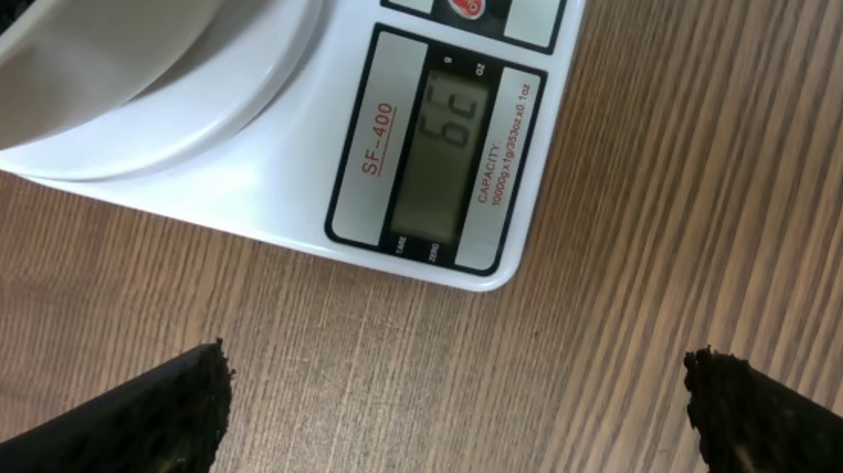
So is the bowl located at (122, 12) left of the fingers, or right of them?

Left

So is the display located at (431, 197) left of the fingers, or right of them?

Left

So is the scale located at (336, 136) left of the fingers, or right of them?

Left

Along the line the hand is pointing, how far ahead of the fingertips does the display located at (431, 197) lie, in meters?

About 0.068 m

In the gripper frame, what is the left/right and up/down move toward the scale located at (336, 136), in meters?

0.040 m left and 0.023 m up

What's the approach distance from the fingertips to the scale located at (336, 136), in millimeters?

About 73 mm

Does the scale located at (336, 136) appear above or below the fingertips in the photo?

Above

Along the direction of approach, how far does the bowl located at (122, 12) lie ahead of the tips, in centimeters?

About 1.5 cm

